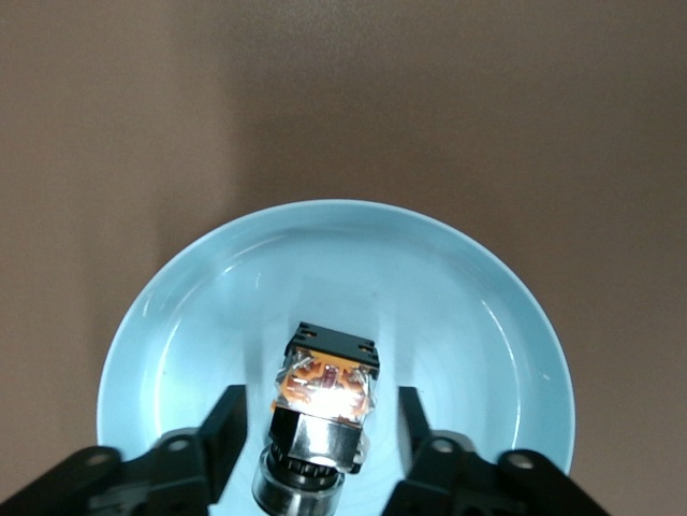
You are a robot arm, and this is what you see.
> Horizontal alignment with the blue plate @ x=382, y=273 requires moving which way, left or right? Reply in plain English.
Right, as far as I can tell.
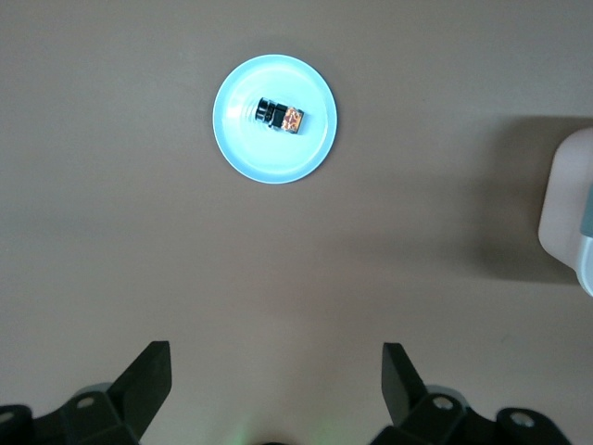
> Horizontal alignment with the blue plate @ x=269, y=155 requires moving which way, left or right? Reply in plain English.
Left, as far as I can tell.
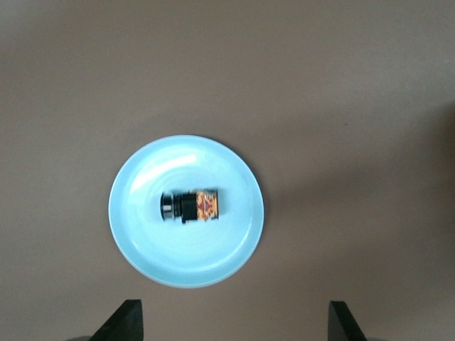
> Horizontal alignment with the blue plate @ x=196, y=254 requires moving which way, left or right? Reply in plain English.
Left, as far as I can tell.
